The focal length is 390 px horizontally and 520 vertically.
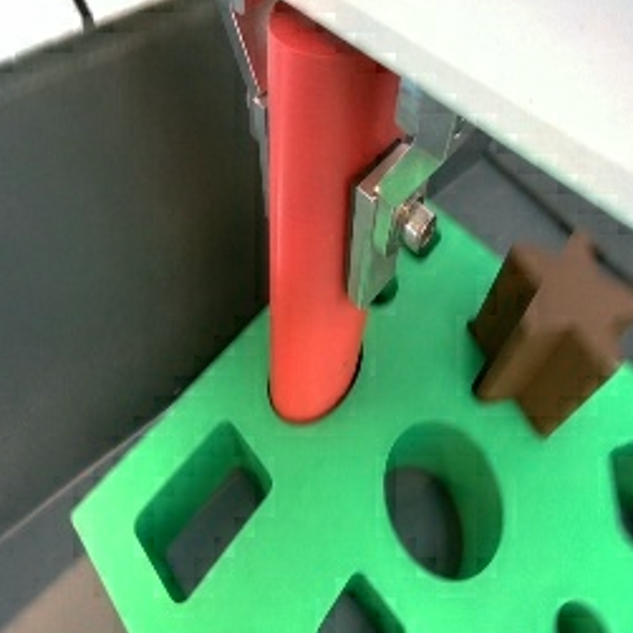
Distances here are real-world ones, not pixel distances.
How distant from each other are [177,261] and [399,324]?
121 mm

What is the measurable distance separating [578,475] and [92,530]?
21.5cm

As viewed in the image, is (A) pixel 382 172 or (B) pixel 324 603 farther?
(B) pixel 324 603

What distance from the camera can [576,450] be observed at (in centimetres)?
18.7

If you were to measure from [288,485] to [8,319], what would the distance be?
0.14 metres

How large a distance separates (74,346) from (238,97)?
0.12 m

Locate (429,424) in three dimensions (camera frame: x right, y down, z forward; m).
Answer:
(0.055, 0.040, 0.192)

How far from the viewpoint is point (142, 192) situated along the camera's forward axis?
184 millimetres

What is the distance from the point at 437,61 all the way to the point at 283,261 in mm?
80

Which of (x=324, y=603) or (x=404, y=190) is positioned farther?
(x=324, y=603)

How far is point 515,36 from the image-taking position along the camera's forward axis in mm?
65

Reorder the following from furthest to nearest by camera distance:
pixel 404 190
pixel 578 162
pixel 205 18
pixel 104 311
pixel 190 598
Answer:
pixel 104 311 > pixel 205 18 > pixel 190 598 > pixel 404 190 > pixel 578 162

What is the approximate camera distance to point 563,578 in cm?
16.3

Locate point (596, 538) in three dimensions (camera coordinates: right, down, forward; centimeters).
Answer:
(12.0, 7.1, 17.0)

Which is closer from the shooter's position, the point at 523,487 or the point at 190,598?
the point at 190,598

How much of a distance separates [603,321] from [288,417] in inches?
5.31

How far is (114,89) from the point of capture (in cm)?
16.2

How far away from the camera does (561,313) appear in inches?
6.19

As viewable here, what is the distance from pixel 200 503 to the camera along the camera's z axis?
21.0cm

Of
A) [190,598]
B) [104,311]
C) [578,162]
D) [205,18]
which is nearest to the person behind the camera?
[578,162]

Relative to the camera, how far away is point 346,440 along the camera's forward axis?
0.18 meters

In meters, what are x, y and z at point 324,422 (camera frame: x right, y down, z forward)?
(0.003, 0.038, 0.186)

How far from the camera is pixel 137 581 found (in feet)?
0.50
